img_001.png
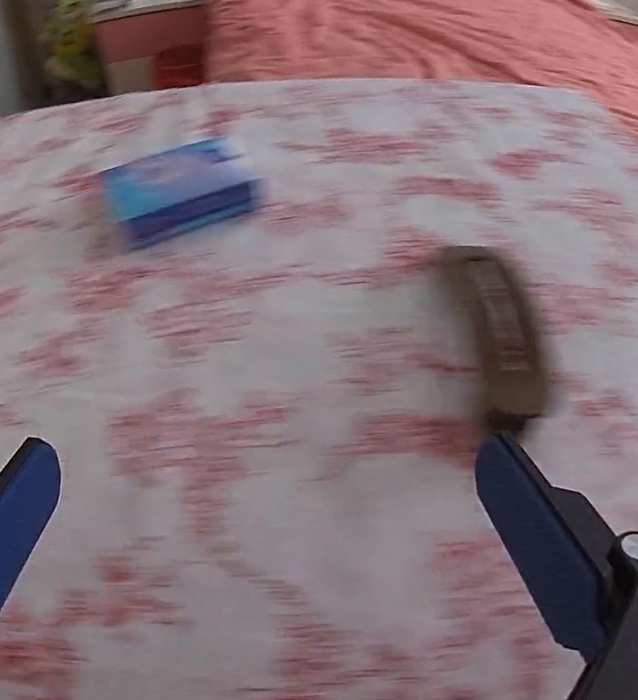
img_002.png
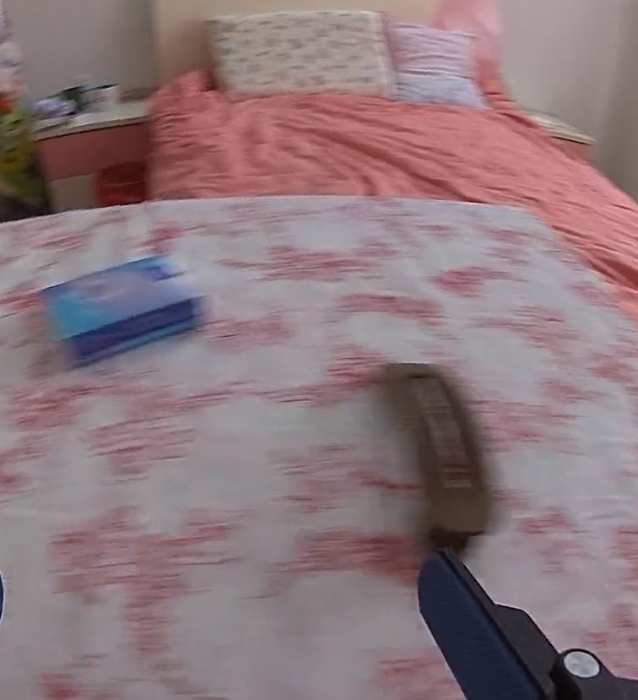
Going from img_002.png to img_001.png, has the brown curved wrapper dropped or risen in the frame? Risen
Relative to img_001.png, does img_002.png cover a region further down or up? Up
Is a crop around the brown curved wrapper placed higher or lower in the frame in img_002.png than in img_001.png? Lower
